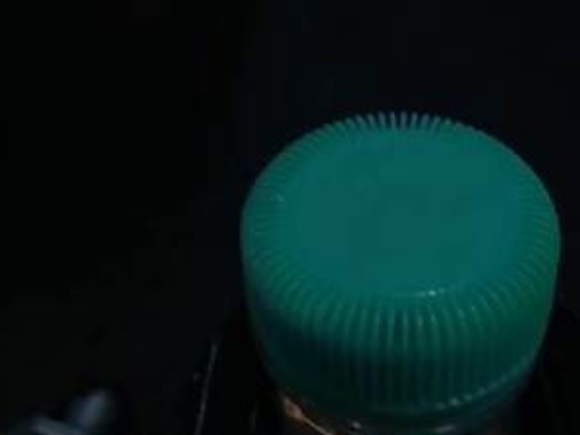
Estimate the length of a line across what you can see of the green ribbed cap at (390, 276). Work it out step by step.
Physical size ≈ 2.8 cm
Edges: (246, 276), (555, 276)
Apparent size = 555 - 246 = 309 px
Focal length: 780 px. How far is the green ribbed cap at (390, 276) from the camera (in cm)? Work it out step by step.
Distance from the camera = focal length * physical size / apparent size = 780 * 2.8 / 309 = 7.1 cm
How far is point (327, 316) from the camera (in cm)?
6.5
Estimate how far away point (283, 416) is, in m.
0.080
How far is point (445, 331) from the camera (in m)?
0.064
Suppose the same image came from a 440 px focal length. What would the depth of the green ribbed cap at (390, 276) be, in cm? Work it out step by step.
Distance from the camera = focal length * physical size / apparent size = 440 * 2.8 / 309 = 4.0 cm
